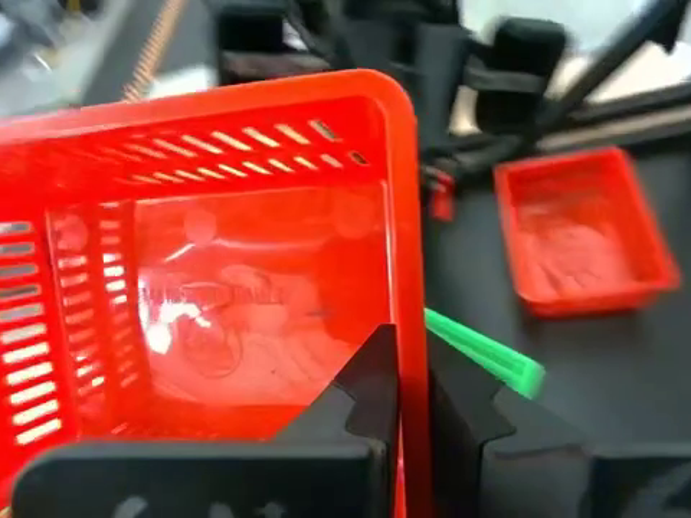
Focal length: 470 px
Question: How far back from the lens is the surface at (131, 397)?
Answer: 204 millimeters

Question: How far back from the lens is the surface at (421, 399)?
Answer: 78 millimeters

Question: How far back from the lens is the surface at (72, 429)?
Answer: 203 millimeters

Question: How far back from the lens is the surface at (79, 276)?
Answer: 201 millimeters

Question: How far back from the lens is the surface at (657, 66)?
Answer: 476 millimeters

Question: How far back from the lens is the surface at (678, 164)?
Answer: 462 millimeters

